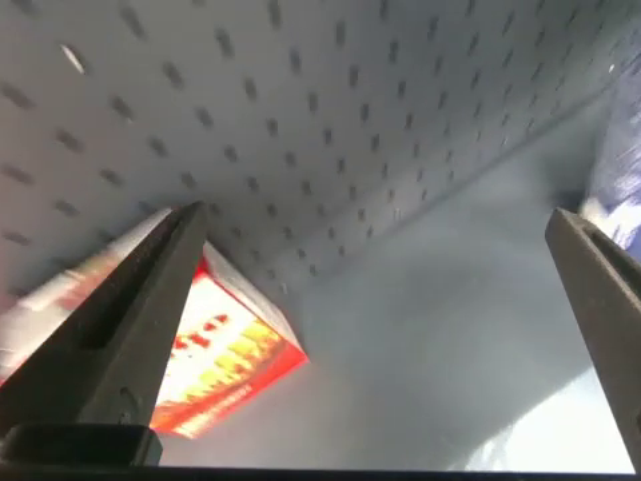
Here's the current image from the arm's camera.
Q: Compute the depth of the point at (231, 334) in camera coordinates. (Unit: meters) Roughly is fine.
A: 0.23 m.
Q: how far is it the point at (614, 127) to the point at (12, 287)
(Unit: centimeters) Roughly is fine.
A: Straight line: 29 cm.
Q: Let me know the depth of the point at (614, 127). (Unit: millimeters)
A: It's roughly 201 mm from the lens.
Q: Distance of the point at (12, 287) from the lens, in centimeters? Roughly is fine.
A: Roughly 20 cm.
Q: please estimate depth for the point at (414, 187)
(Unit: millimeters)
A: About 310 mm from the camera.
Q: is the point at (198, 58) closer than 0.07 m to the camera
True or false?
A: false
